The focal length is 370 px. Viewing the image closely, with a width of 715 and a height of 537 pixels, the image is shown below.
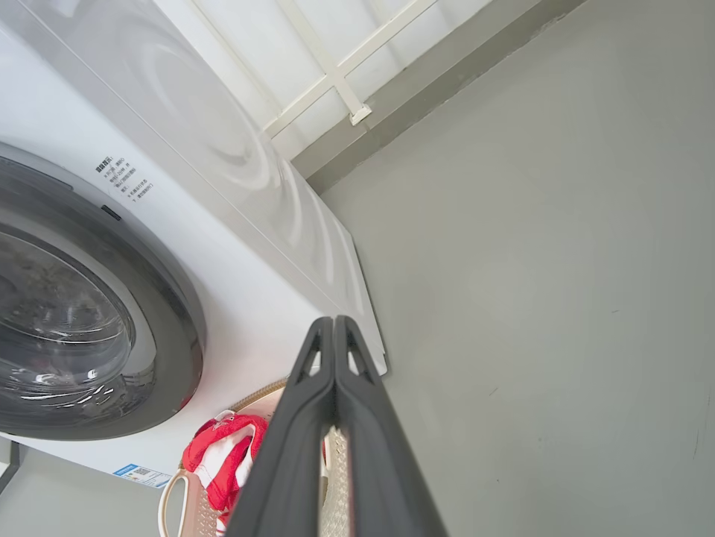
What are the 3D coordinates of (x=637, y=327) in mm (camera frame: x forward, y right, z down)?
(467, 341, 73)

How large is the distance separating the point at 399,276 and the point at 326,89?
0.77 metres

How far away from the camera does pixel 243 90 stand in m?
1.21

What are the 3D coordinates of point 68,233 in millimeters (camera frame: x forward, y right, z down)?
(338, -289, -36)

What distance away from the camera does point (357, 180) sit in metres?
1.22

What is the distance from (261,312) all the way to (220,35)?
1054 millimetres

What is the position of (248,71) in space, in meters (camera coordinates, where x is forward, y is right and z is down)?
(1.190, -0.354, -0.631)

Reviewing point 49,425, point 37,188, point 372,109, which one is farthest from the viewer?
point 372,109

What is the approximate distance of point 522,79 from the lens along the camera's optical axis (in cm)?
100.8

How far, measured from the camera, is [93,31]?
1.175 feet

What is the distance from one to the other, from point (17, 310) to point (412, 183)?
2.868 ft

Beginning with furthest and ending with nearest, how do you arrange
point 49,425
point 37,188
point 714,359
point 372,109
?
point 372,109, point 49,425, point 714,359, point 37,188

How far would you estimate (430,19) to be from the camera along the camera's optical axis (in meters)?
1.30

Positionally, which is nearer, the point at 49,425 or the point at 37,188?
the point at 37,188

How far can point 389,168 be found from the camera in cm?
114.2

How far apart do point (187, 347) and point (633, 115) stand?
0.84 meters

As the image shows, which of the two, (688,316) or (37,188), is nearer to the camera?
(37,188)

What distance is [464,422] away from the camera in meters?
0.51

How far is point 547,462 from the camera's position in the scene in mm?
422

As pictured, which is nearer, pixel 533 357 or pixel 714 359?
pixel 714 359

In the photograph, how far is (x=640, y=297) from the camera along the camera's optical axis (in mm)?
489

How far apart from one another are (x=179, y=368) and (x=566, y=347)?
52.5 cm

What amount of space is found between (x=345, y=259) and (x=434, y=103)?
0.68 m
